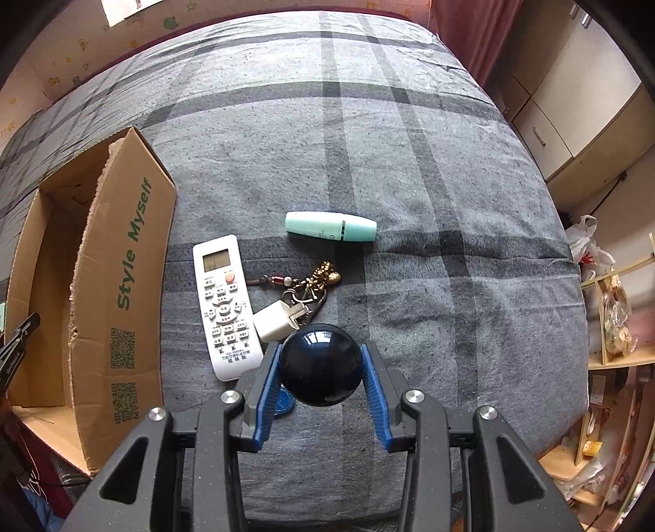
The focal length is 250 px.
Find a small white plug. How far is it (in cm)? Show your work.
Location: (276, 323)
Edges: (257, 333), (304, 306)
Size in pixels = √((304 − 257)² + (333 − 306)²) = 54 px
Physical size ≈ 4.5 cm
Distance from the camera = focal length × physical size / size in pixels = 250 × 4.5 / 54 = 20.8 cm
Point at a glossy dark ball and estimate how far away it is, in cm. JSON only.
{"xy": [319, 363], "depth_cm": 9.4}
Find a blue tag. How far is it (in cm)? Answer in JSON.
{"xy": [285, 402], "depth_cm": 19.9}
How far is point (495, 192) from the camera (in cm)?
26.8
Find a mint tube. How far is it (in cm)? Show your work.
Location: (330, 227)
Edges: (284, 222), (377, 230)
Size in pixels = √((377 − 284)² + (230 − 222)²) = 93 px
Physical size ≈ 8.9 cm
Distance from the camera = focal length × physical size / size in pixels = 250 × 8.9 / 93 = 23.9 cm
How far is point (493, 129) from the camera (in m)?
0.304
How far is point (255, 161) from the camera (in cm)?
27.1
